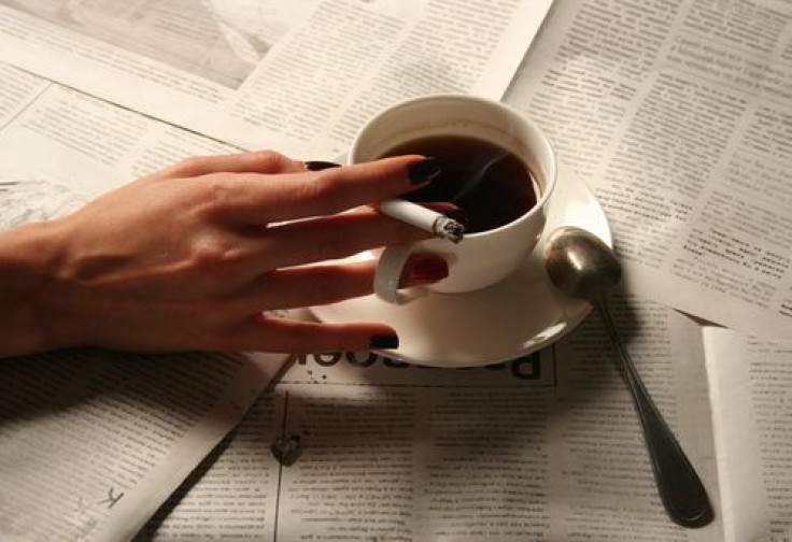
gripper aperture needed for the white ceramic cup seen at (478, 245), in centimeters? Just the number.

8.5

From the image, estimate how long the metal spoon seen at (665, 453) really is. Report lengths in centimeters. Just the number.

13.4

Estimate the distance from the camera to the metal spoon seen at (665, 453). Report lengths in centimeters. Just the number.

43.1

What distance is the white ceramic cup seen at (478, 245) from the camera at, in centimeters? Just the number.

41.8

